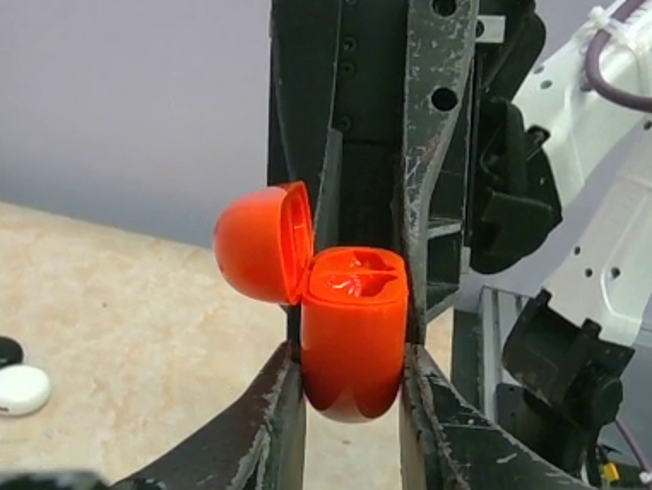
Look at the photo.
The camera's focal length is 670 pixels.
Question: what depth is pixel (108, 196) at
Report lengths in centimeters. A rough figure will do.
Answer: 89cm or so.

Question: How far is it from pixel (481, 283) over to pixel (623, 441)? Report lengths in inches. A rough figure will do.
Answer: ~11in

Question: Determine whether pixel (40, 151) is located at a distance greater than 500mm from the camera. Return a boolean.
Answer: True

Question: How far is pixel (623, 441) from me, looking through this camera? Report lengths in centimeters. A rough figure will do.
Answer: Estimated at 61cm.

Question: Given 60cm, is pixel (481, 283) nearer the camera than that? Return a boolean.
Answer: False

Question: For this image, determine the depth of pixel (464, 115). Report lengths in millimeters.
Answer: Approximately 202mm.

